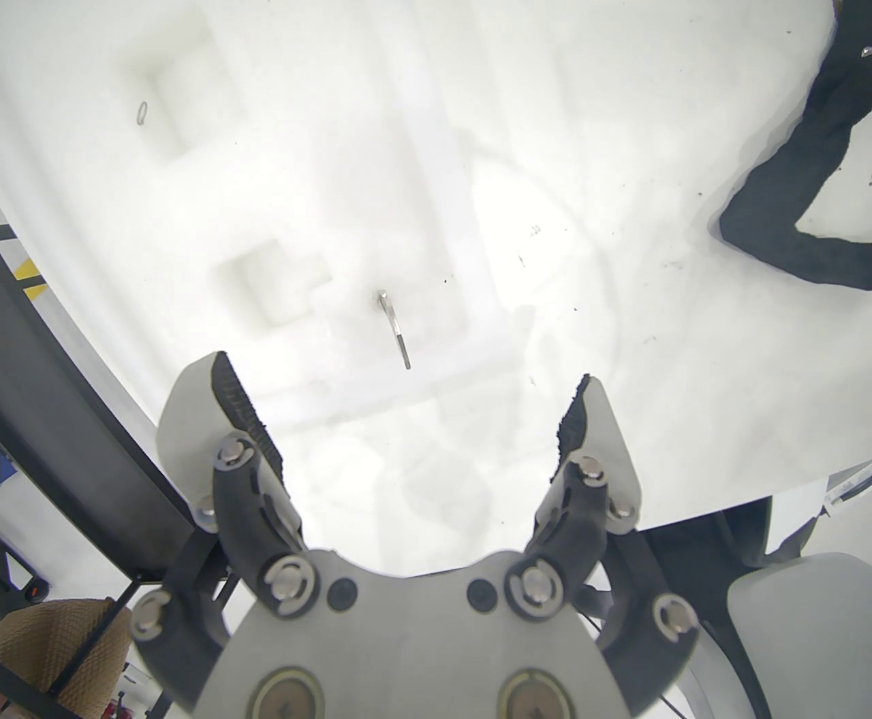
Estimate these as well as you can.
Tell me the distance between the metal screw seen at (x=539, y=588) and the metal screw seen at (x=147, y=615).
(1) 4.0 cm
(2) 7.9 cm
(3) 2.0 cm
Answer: 2
